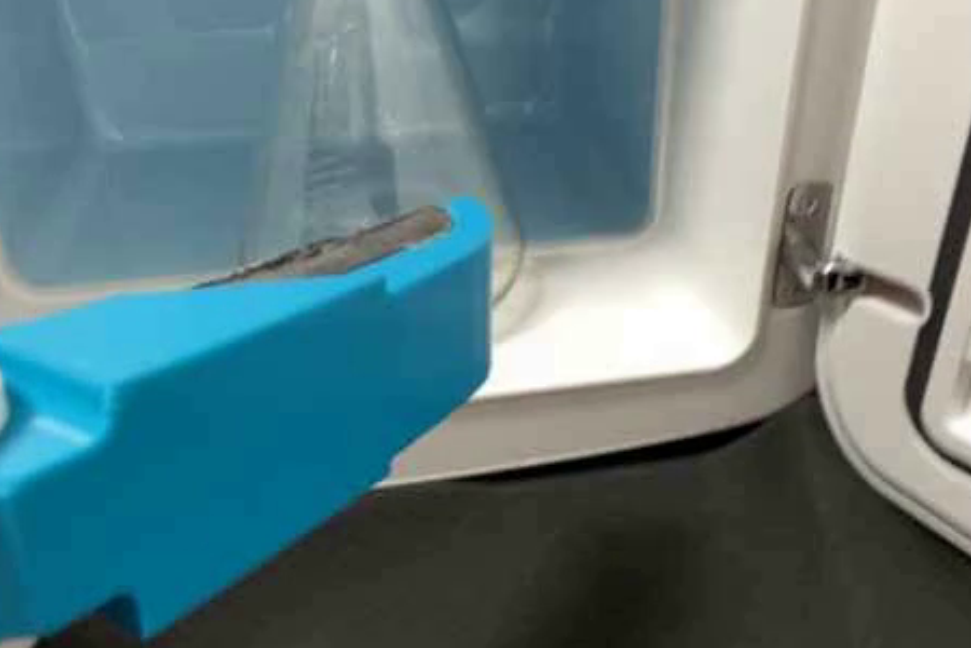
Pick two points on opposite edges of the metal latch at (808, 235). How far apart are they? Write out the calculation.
True size ~ 2.8 cm
Endpoints: (798, 186), (821, 296)
Apparent size = sqrt((821 - 798)**2 + (296 - 186)**2) = 112 px
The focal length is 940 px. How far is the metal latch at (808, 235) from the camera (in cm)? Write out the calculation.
Distance from the camera = focal length * true size / apparent size = 940 * 2.8 / 112 = 23.5 cm
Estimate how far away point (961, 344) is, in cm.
20.5
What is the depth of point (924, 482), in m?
0.224
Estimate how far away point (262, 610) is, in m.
0.221
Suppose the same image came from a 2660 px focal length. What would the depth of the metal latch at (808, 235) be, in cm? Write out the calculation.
Distance from the camera = focal length * true size / apparent size = 2660 * 2.8 / 112 = 66.5 cm
